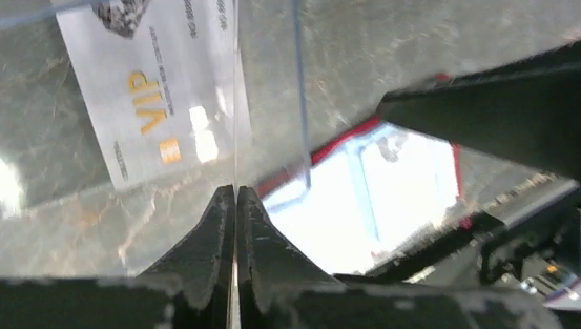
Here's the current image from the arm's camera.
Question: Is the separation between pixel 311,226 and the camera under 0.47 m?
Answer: Yep.

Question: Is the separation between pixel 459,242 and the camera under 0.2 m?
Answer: Nope.

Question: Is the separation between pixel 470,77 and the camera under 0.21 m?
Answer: Yep.

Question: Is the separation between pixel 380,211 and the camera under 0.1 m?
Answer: Nope.

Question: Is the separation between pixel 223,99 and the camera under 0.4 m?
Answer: Yep.

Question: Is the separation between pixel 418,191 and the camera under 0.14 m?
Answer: Nope.

